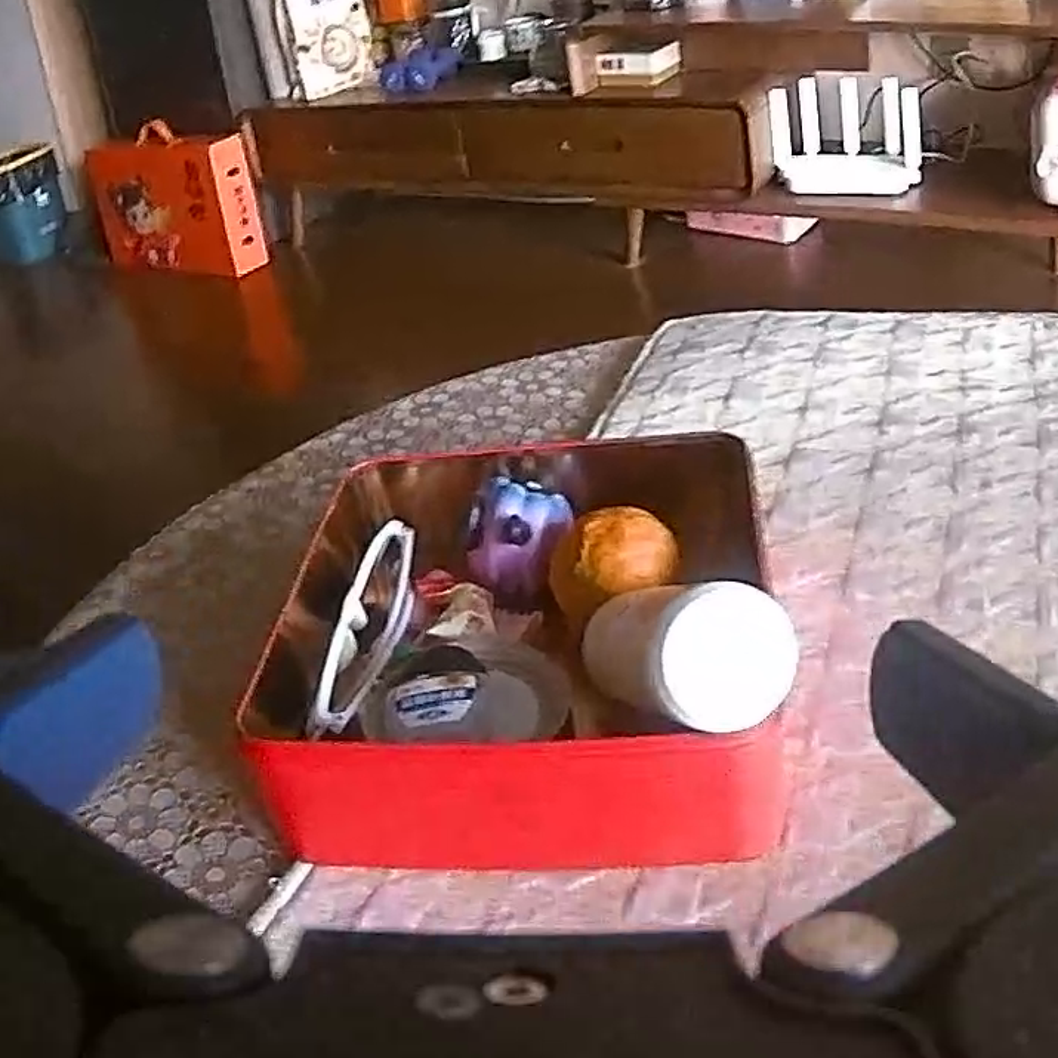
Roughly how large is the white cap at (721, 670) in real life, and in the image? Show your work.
Actual size ≈ 4.5 cm
Opposite edges: (702, 729), (750, 585)
Size in the image = √((750 − 702)² + (729 − 585)²) = 152 px
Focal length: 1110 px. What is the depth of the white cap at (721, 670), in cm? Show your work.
Depth = focal length × actual size / size in the image = 1110 × 4.5 / 152 = 32.9 cm
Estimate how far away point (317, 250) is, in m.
2.482
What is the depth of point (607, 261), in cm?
213.3
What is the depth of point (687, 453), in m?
0.475
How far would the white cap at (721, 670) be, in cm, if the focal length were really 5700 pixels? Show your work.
Depth = focal length × actual size / size in the image = 5700 × 4.5 / 152 = 168.8 cm
